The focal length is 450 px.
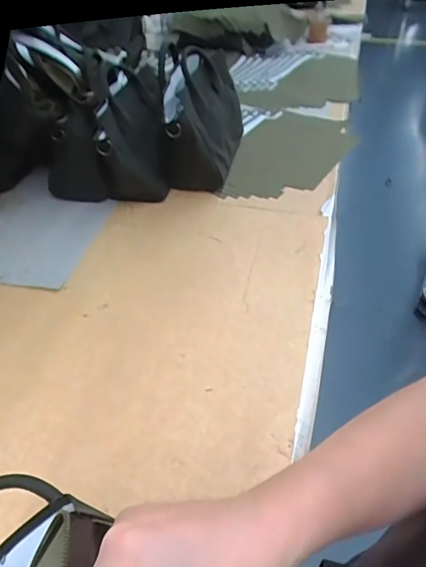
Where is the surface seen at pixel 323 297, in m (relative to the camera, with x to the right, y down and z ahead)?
(0.176, 0.023, 0.718)

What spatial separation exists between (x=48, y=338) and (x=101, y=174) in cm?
32.0

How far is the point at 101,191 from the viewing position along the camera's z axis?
858 millimetres

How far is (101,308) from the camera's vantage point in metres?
0.713

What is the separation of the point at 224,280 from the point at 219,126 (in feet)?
1.168

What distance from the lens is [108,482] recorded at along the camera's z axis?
1.789 ft

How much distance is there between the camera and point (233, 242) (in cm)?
79.4

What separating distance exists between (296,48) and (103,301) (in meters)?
1.017

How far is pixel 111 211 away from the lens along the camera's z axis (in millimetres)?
863

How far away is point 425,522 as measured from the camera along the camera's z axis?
27.3 cm

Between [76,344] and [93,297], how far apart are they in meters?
0.092

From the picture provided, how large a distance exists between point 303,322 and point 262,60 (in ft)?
3.209

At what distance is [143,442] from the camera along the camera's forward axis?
0.563 meters

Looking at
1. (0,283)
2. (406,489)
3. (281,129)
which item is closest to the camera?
(406,489)

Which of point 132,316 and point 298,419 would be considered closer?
point 298,419

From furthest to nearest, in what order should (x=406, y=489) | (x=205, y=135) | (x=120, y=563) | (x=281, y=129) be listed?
(x=281, y=129) → (x=205, y=135) → (x=406, y=489) → (x=120, y=563)

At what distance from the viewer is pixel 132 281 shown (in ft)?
2.417

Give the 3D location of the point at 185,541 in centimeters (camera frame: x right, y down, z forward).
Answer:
(-1.3, 12.0, 20.8)

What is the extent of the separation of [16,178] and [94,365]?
1.682ft

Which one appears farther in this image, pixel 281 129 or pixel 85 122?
pixel 281 129

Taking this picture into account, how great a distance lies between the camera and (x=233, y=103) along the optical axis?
3.201ft

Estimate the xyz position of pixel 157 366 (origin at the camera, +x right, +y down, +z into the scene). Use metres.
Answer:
(-0.079, 0.117, 0.634)

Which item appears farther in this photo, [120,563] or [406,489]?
[406,489]
